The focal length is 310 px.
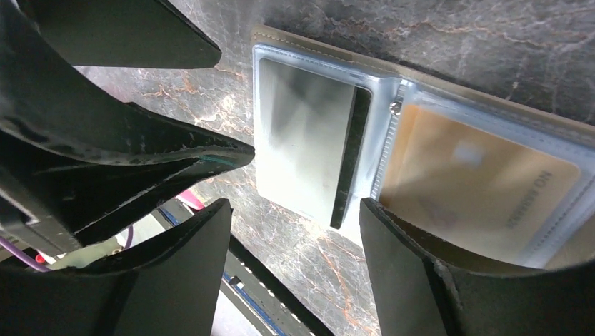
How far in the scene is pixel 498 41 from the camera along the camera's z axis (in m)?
0.093

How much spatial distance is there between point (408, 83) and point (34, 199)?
117 mm

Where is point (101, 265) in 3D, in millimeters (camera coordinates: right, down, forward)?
(-47, 23, 73)

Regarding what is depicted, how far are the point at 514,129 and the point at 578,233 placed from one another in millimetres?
41

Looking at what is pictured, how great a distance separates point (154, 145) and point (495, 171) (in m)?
0.111

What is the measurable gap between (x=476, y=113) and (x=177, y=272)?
104 millimetres

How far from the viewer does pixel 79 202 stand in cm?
10.1

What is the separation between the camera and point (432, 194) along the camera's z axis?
125 mm

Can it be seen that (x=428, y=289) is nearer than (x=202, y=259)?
Yes

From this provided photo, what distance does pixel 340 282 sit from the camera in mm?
215

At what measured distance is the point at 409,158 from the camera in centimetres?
12.4

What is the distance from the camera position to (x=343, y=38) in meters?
0.126

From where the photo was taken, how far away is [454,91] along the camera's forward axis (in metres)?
0.107

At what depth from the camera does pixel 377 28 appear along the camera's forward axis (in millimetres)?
115

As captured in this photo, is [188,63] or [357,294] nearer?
[188,63]

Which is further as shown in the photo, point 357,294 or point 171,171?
point 357,294

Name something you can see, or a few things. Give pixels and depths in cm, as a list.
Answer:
- card holder (311,132): 14.7 cm
- orange-gold card (475,189): 11.3 cm
- glossy black card (351,153): 14.0 cm

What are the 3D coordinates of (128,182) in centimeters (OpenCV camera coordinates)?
(-6.0, 0.5, 10.9)
